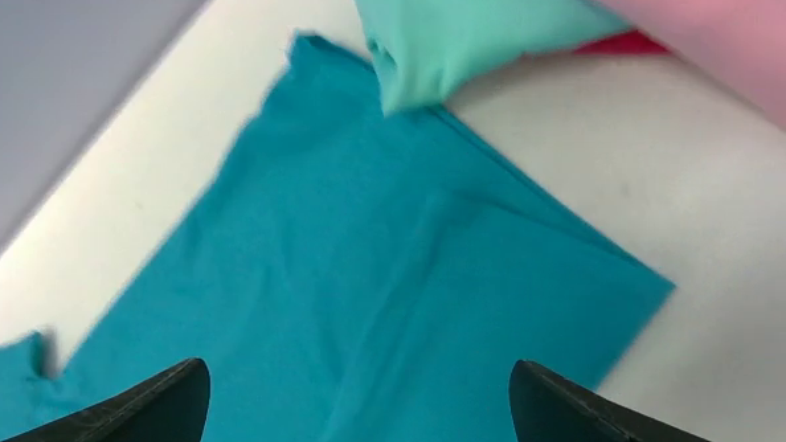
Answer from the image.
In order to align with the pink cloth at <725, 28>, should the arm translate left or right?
right
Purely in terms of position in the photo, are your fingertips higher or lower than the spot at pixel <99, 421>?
higher
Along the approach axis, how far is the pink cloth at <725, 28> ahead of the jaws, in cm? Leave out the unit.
15.3
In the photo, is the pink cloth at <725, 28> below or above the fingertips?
above
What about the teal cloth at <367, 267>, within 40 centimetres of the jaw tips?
yes
